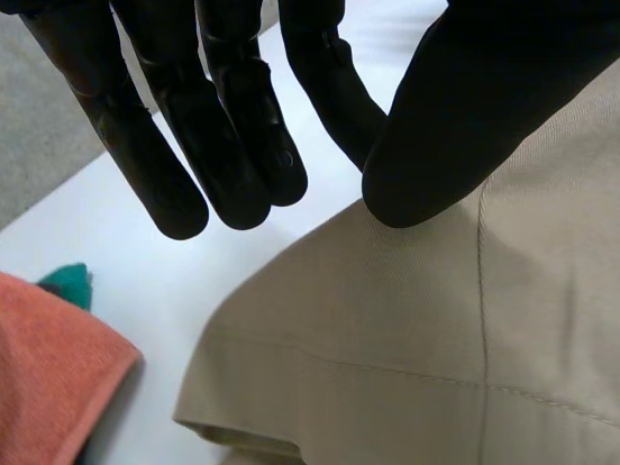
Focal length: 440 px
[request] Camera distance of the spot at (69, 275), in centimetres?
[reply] 33.2
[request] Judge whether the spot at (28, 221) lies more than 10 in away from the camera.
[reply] yes
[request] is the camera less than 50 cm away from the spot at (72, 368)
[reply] yes
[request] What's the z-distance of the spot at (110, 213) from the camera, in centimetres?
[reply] 43.2
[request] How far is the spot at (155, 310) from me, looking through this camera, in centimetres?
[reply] 30.2
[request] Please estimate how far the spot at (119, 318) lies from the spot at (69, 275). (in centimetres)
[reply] 6.1
